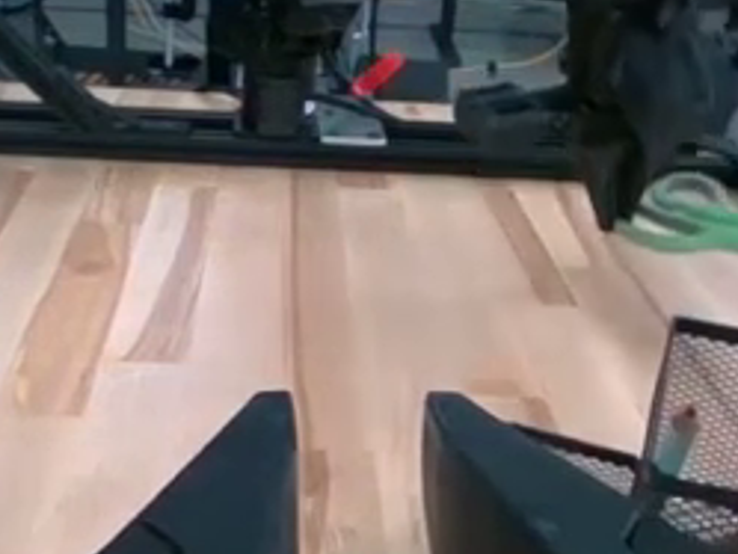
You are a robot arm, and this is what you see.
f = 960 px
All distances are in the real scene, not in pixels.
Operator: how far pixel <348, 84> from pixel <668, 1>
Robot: ~35.3 cm
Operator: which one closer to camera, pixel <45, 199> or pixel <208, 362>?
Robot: pixel <208, 362>
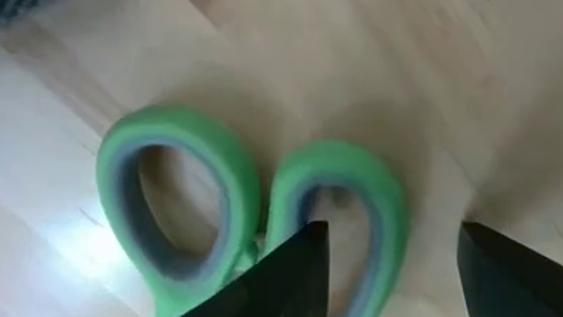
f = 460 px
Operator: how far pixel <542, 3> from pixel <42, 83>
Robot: ~10.2 cm
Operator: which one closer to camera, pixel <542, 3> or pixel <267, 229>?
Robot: pixel <542, 3>
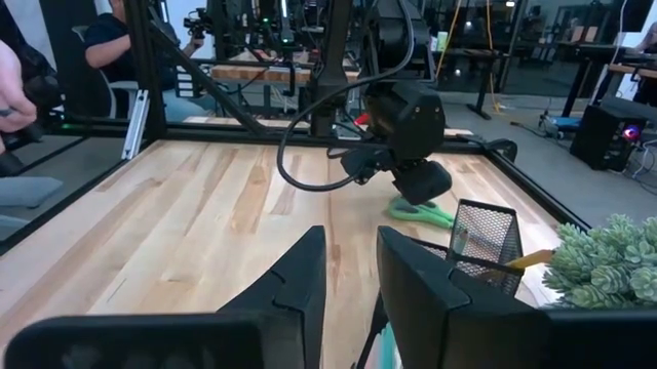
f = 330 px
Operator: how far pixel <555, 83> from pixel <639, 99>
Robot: ~141.6 cm
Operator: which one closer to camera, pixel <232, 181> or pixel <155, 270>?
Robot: pixel <155, 270>
